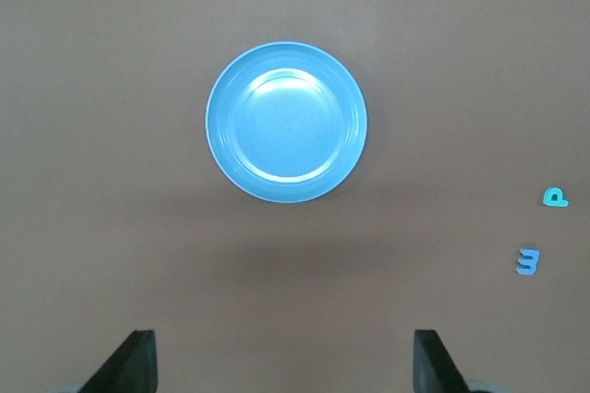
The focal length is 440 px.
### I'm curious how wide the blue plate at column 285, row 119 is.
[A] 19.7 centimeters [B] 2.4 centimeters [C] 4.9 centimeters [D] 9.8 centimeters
A

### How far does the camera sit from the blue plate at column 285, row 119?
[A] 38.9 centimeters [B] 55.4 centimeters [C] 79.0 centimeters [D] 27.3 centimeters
B

